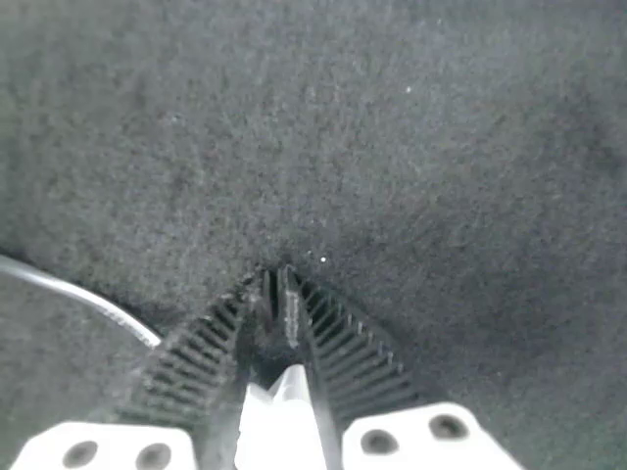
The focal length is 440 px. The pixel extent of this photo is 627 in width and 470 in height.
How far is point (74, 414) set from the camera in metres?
0.137

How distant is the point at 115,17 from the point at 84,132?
0.027m

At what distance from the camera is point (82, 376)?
132 mm

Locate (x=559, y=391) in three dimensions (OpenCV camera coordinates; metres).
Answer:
(0.071, 0.046, 0.126)

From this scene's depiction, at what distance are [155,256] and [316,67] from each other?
62mm

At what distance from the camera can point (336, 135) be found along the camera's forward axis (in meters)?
0.104

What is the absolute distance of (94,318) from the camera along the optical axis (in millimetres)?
125

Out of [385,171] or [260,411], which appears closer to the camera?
[385,171]

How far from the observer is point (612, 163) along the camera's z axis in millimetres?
103

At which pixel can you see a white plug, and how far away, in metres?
(279, 416), 0.131 metres

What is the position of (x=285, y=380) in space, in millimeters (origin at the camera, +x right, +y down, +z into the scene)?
(-6, 44, 129)

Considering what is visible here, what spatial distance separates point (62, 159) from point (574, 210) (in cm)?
12.5

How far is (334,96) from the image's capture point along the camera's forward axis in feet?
0.337

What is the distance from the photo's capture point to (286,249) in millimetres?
113

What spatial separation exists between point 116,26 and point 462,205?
9.0 centimetres

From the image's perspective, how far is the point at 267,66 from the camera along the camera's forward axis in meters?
0.101

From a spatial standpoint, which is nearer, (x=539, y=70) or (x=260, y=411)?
(x=539, y=70)
